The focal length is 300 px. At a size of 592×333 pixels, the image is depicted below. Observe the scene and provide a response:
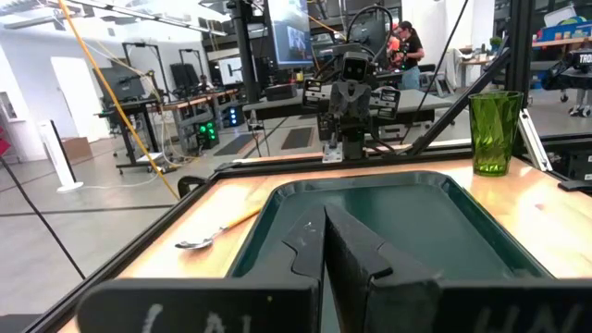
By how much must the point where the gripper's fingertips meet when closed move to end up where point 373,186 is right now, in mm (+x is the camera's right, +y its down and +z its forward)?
(147, 17, 521)

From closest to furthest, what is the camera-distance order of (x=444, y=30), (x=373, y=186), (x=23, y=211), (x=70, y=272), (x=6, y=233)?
(x=373, y=186), (x=70, y=272), (x=6, y=233), (x=23, y=211), (x=444, y=30)

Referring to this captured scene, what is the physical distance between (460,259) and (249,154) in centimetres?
386.5

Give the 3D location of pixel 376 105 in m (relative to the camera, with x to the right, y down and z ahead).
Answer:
(0.150, -0.122, 0.573)

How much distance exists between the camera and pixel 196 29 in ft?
17.97

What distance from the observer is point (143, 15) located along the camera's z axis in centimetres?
495.4

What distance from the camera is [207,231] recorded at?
1.759 feet

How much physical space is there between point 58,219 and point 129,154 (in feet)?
5.21

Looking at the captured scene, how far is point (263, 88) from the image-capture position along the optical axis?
1.26 m

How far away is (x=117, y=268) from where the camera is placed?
1.471ft

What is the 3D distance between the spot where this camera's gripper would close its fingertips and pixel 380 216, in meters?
0.42

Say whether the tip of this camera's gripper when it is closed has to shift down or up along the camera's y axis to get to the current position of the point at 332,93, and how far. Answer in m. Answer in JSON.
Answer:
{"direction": "up", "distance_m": 0.160}

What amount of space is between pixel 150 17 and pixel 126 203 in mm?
3530

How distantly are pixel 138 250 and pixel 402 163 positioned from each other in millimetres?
589

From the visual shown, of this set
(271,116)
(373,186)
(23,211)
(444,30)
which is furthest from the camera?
(444,30)

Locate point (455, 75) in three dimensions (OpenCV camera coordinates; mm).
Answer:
(2619, -1569, 4963)

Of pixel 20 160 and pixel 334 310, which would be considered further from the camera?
pixel 20 160

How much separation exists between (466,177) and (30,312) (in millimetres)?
2345

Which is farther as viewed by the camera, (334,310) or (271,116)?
(271,116)

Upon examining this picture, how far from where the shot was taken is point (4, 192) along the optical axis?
4150 mm

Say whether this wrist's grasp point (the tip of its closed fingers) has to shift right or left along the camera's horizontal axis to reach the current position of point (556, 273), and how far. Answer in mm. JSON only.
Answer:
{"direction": "right", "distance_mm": 276}

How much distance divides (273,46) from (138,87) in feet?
13.21

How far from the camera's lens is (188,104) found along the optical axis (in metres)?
4.84

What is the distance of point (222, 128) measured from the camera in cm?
589.7

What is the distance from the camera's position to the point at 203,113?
212.39 inches

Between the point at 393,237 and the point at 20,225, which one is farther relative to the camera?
the point at 20,225

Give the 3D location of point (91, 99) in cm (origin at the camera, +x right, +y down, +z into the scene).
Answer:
(-392.3, -132.3, 560.9)
